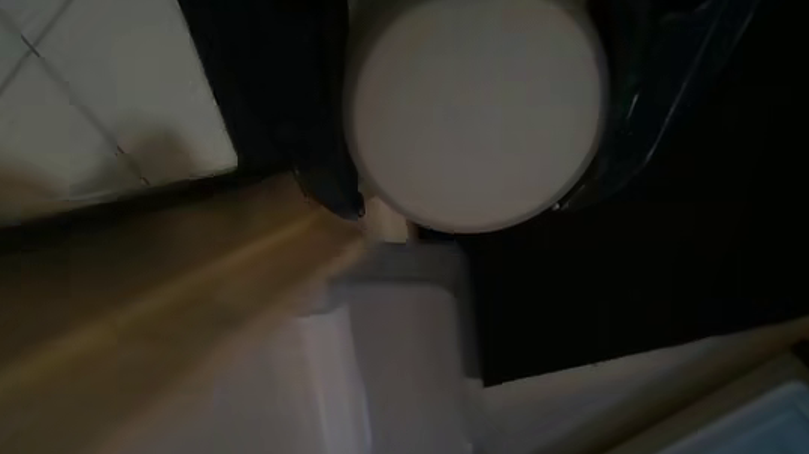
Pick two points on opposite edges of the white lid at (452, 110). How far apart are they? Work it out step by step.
Real size ≈ 3.0 cm
Endpoints: (347, 124), (605, 90)
Apparent size = √((605 - 347)² + (124 - 90)²) = 260 px
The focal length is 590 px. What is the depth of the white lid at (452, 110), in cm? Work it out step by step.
Depth = focal length × real size / apparent size = 590 × 3.0 / 260 = 6.8 cm
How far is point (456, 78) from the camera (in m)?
0.067
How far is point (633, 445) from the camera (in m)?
0.692
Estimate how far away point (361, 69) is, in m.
0.067
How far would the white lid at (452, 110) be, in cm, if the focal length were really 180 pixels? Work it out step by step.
Depth = focal length × real size / apparent size = 180 × 3.0 / 260 = 2.1 cm
